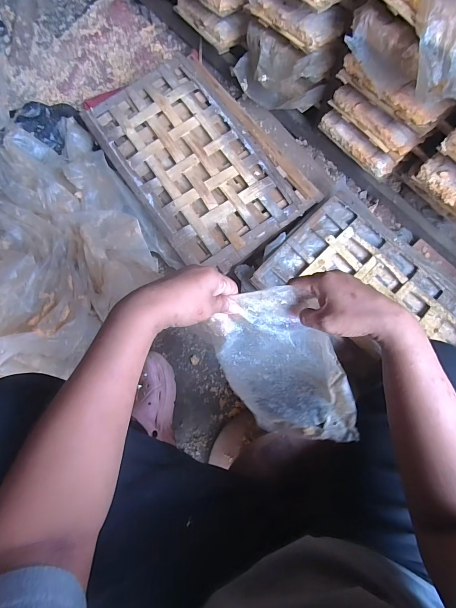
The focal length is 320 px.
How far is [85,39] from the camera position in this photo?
3.518ft

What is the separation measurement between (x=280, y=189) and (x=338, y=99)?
24.6 centimetres

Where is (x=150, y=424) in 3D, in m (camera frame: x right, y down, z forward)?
(-0.160, 0.249, 0.654)

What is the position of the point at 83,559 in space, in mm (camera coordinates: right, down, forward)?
(-121, 214, 264)

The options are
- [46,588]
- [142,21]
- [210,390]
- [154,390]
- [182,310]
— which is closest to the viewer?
[46,588]

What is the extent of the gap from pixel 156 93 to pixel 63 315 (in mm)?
636

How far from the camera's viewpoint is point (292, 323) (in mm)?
408

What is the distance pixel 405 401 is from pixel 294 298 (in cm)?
16.0

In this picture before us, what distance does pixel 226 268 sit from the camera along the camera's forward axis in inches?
30.59

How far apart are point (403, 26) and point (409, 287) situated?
498 mm

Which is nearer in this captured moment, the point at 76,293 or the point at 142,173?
the point at 76,293

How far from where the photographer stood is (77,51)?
105.7 cm

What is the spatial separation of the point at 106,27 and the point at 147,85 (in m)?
0.47

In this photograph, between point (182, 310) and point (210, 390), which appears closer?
point (182, 310)

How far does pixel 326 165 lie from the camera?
940 millimetres

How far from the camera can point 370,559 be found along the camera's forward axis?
1.108ft

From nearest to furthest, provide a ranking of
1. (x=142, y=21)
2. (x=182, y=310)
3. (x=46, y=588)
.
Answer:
(x=46, y=588)
(x=182, y=310)
(x=142, y=21)

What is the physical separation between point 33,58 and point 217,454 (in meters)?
1.33

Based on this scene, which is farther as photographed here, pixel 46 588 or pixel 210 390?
pixel 210 390

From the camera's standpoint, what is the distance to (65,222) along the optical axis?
2.484 feet

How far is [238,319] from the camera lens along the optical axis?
1.299 ft

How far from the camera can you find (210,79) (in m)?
0.87

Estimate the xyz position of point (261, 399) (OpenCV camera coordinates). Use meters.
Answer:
(0.052, 0.149, 0.493)
